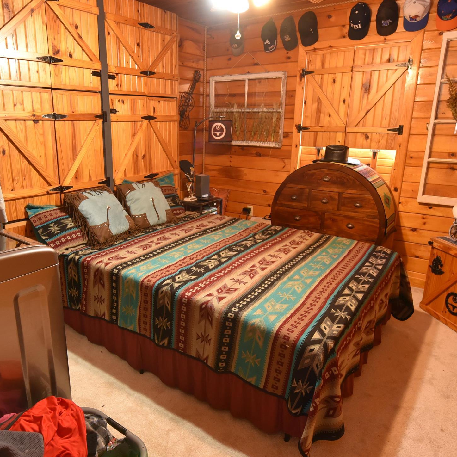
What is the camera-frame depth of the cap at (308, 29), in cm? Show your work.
Edge pixels: (306, 11), (309, 46)
Physical size parallel to the image plane ≈ 31.8 cm
Apparent size = √((309 - 306)² + (46 - 11)²) = 35 px
Focal length ≈ 380 px
Depth = focal length × physical size / apparent size = 380 × 31.8 / 35 = 345.3 cm
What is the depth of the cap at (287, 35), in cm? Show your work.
Edge pixels: (285, 17), (290, 50)
Physical size parallel to the image plane ≈ 31.5 cm
Apparent size = √((290 - 285)² + (50 - 17)²) = 33 px
Depth = focal length × physical size / apparent size = 380 × 31.5 / 33 = 362.7 cm
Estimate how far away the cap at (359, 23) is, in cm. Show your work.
Edge pixels: (362, 2), (357, 40)
Physical size parallel to the image plane ≈ 31.4 cm
Apparent size = √((362 - 357)² + (40 - 2)²) = 38 px
Depth = focal length × physical size / apparent size = 380 × 31.4 / 38 = 314.0 cm
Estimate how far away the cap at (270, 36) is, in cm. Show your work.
Edge pixels: (270, 17), (270, 52)
Physical size parallel to the image plane ≈ 33.4 cm
Apparent size = 52 - 17 = 35 px
Depth = focal length × physical size / apparent size = 380 × 33.4 / 35 = 362.6 cm
